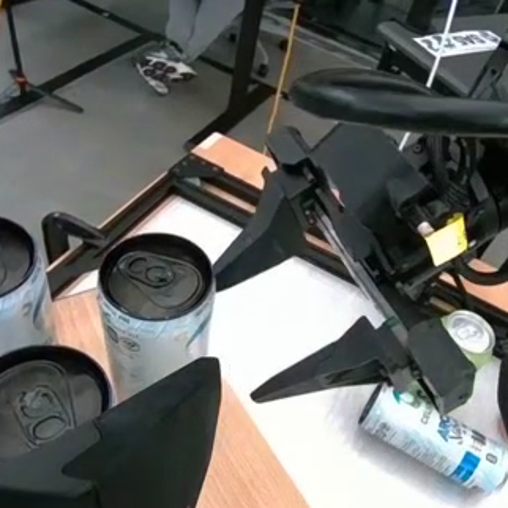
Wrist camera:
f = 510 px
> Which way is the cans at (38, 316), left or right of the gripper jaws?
Left.
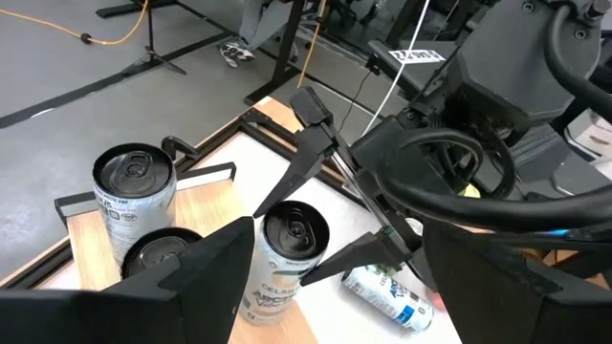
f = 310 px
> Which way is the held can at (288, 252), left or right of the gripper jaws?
Left.
